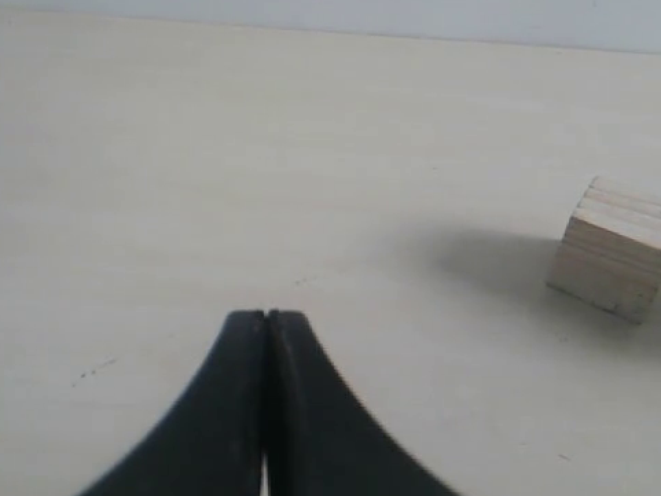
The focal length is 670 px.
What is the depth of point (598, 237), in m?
0.350
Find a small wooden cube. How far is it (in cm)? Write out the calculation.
Position in the image: (614, 256)
Edge pixels: (595, 305), (639, 192)
Size in pixels = sqrt((639 - 595)^2 + (305 - 192)^2) = 121 px
Actual size: about 6.5 cm
Distance = focal length * actual size / size in pixels = 670 * 6.5 / 121 = 36.0 cm
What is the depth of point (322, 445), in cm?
7.6
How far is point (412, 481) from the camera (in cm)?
6.9
